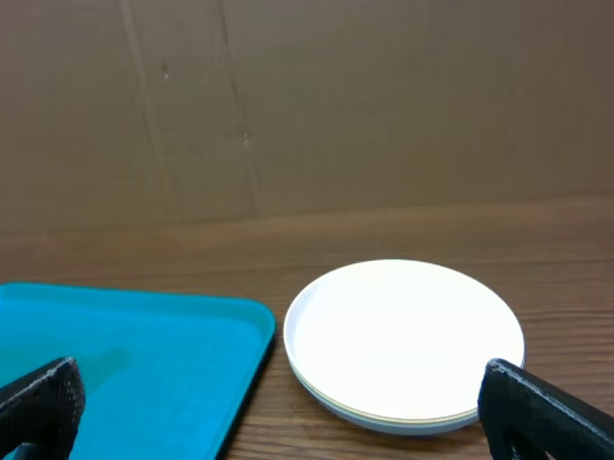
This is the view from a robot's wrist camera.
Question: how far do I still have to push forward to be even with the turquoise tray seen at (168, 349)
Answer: 236mm or so.

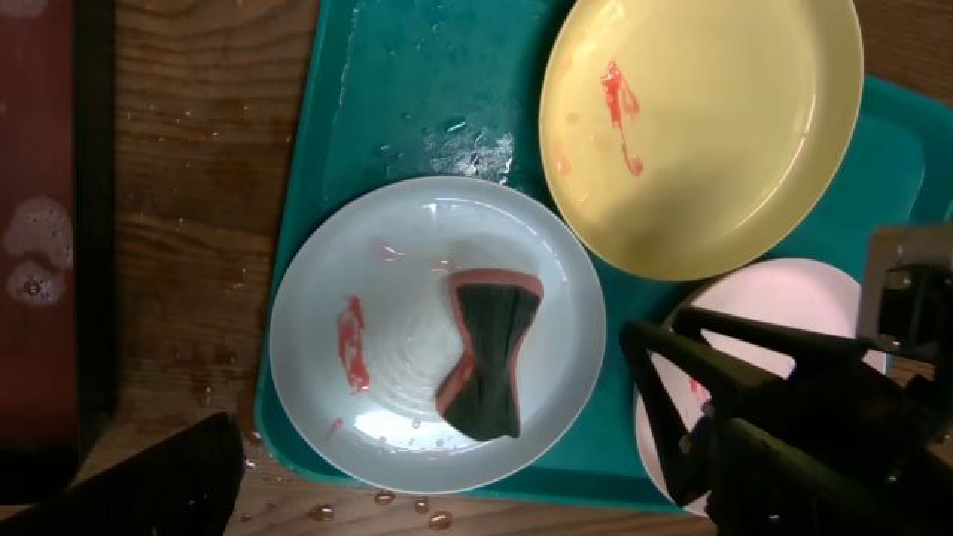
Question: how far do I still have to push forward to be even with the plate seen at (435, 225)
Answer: 179mm or so.

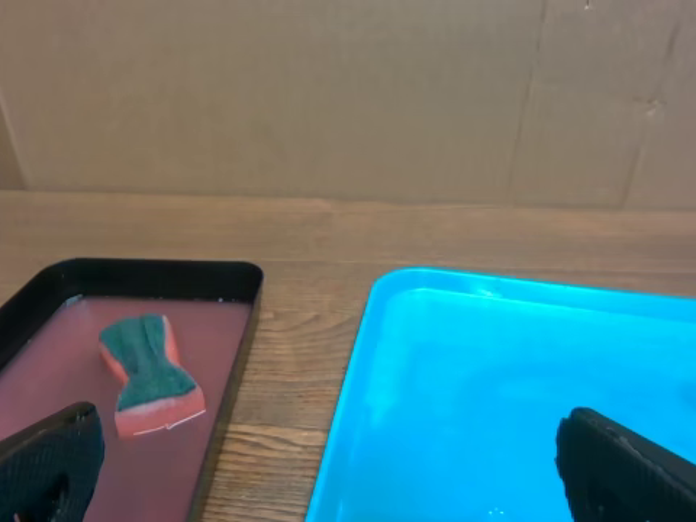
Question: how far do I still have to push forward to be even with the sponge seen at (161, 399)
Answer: 144mm or so.

